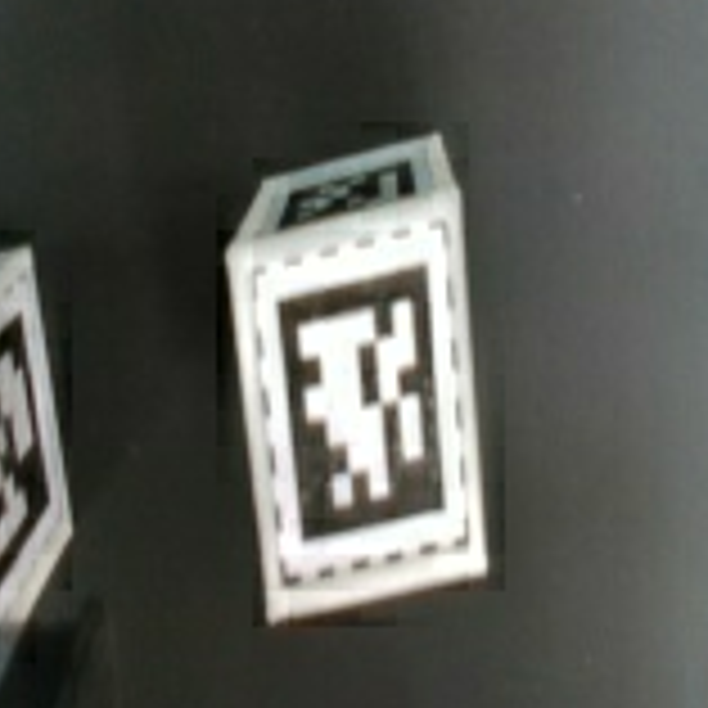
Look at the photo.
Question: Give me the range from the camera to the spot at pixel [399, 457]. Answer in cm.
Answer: 9.7

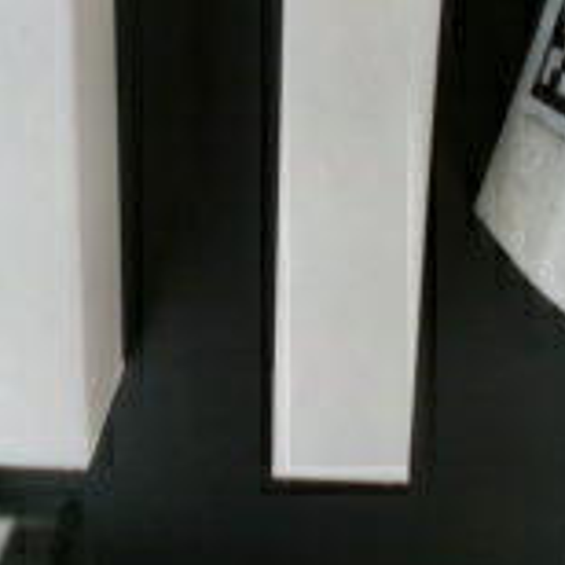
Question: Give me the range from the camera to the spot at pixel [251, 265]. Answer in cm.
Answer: 15.3

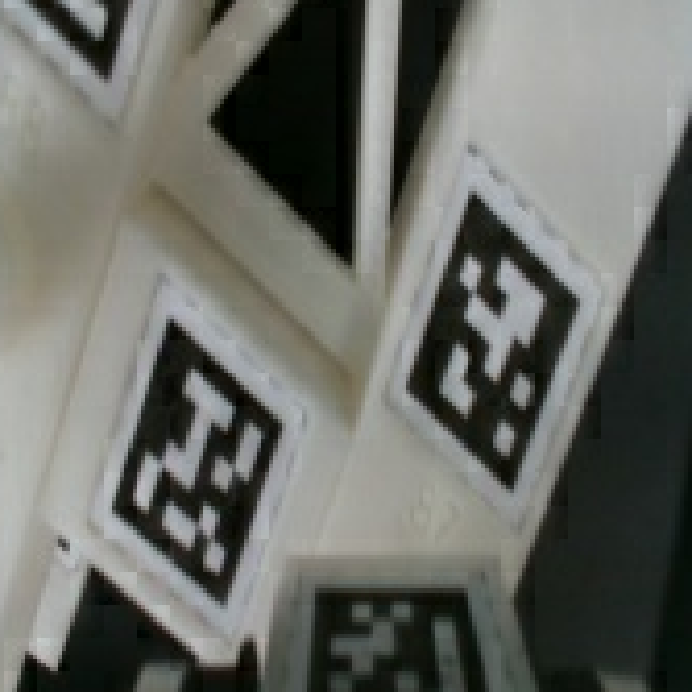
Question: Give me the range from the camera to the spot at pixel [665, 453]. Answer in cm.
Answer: 21.1

